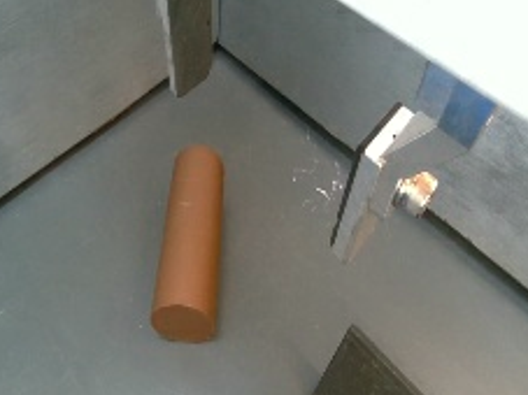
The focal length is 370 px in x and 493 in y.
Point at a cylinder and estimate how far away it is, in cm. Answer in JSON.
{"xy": [184, 300], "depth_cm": 21.3}
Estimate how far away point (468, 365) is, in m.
0.236
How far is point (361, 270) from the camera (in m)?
0.270
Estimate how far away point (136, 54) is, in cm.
34.5
